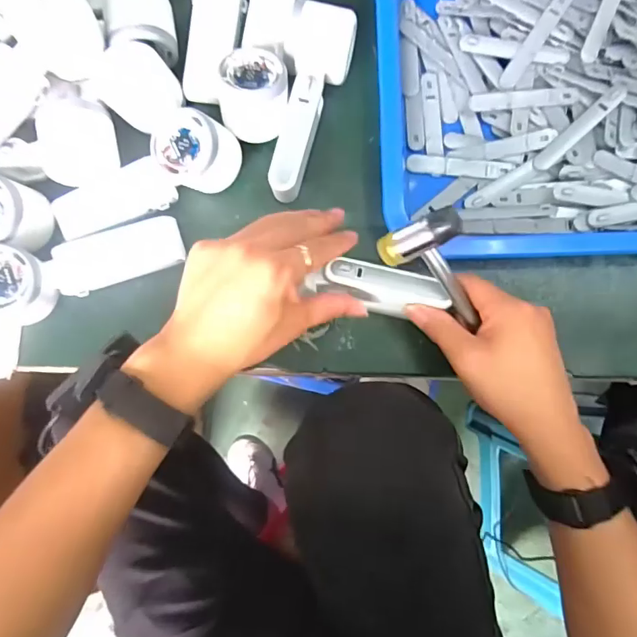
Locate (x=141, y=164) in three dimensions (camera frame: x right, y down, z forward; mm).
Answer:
(-153, -134, 409)

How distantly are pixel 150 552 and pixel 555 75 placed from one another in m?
0.65

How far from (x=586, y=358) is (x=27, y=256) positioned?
0.47m

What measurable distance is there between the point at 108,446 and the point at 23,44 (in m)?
0.32

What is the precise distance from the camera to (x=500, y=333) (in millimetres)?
327

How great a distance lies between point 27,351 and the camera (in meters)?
0.42

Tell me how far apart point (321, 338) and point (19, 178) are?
296mm

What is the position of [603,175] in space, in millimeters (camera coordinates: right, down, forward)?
(244, -123, 401)

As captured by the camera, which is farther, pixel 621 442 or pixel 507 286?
pixel 507 286

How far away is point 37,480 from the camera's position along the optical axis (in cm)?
28.4

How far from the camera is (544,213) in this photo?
0.40 m

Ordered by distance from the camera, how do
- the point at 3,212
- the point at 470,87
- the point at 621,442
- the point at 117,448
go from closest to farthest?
the point at 117,448
the point at 621,442
the point at 3,212
the point at 470,87

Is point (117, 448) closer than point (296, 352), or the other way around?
point (117, 448)

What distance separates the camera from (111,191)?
41.3cm

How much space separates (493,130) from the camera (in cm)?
42.0

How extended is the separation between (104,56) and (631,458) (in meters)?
0.51

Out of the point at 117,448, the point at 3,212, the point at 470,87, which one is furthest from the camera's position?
the point at 470,87

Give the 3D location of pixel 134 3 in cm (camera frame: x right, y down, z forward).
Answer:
(-15.9, -27.2, 40.3)

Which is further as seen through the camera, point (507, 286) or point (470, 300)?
point (507, 286)

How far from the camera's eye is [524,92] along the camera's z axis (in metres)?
0.41

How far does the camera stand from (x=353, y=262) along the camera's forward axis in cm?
36.6

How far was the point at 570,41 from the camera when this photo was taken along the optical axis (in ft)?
1.34

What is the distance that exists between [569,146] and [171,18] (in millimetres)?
366
